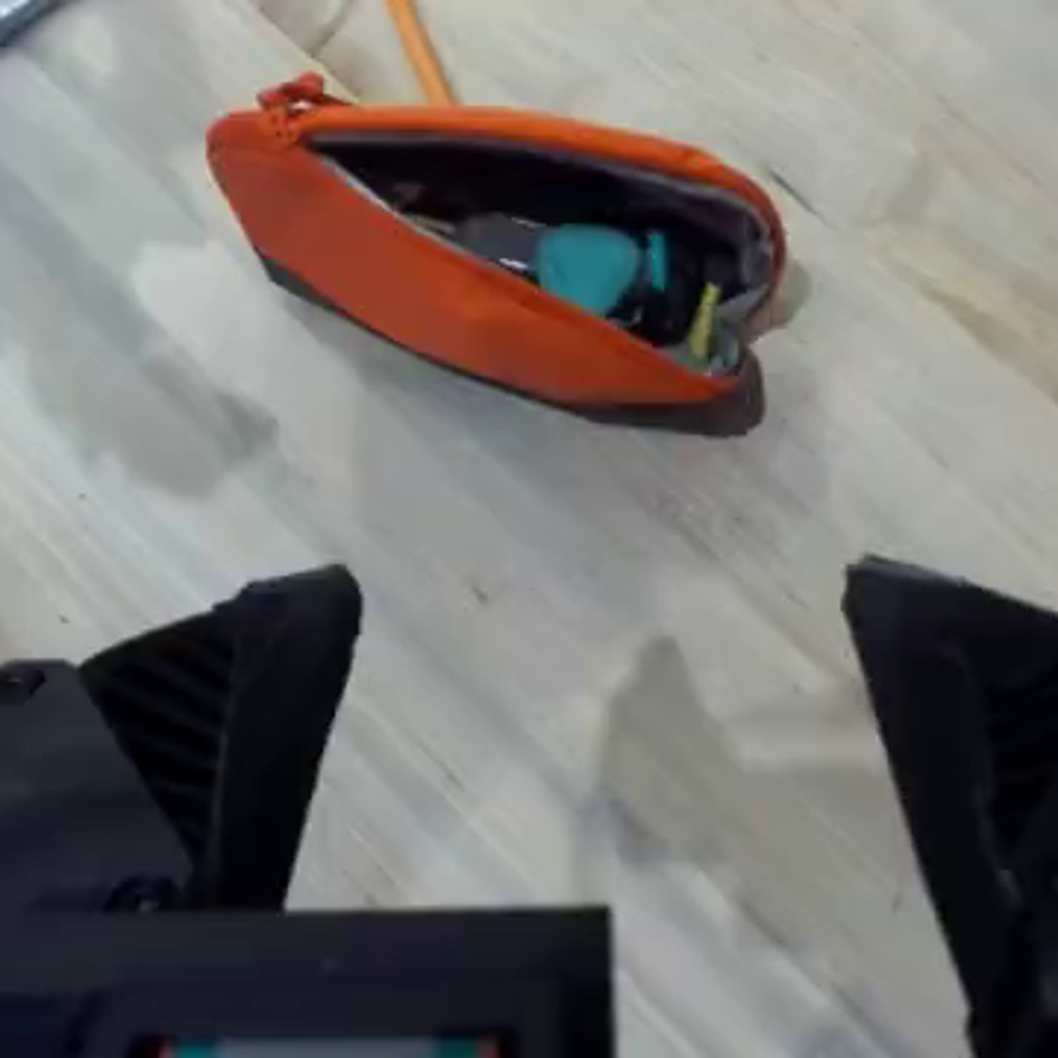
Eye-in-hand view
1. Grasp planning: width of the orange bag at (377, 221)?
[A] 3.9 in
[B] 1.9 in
A
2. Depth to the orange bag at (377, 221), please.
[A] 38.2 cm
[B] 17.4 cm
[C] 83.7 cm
A
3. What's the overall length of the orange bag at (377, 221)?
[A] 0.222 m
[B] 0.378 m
A
